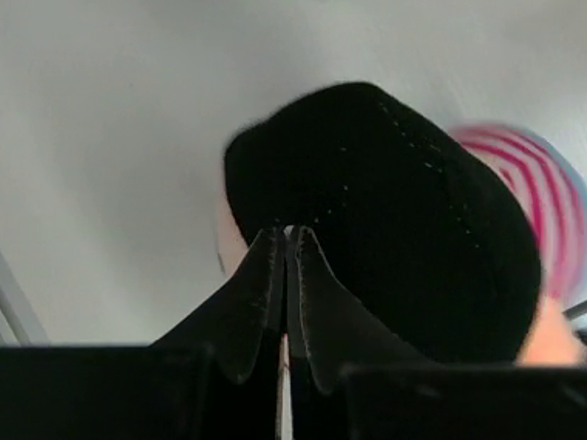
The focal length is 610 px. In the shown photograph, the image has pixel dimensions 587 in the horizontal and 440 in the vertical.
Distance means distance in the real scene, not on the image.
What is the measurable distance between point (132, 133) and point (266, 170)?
24.3cm

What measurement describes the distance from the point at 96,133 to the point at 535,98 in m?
0.285

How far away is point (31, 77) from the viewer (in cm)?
39.0

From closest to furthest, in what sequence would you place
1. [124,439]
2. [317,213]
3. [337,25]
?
1. [124,439]
2. [317,213]
3. [337,25]

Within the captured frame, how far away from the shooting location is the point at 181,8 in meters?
0.379

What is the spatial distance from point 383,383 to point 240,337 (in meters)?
0.051

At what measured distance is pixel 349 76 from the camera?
382 mm

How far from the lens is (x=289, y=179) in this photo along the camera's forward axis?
0.568 feet

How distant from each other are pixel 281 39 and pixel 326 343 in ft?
1.075

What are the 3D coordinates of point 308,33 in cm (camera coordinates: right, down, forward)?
(0.9, -12.0, 37.8)

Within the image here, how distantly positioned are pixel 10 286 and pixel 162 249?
0.113m

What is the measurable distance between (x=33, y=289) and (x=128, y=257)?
72 millimetres

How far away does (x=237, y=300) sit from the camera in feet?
0.320

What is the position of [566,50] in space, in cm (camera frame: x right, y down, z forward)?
(17.2, -10.7, 37.4)

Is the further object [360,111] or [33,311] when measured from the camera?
[33,311]

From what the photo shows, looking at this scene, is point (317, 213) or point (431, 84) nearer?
point (317, 213)

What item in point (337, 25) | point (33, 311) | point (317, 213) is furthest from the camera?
point (33, 311)

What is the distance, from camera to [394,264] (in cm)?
16.5

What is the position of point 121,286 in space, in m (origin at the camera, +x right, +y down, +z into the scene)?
(-0.116, 0.044, 0.410)

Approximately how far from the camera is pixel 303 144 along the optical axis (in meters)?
0.176

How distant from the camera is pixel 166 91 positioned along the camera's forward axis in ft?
1.273

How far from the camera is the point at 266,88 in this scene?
0.385 m
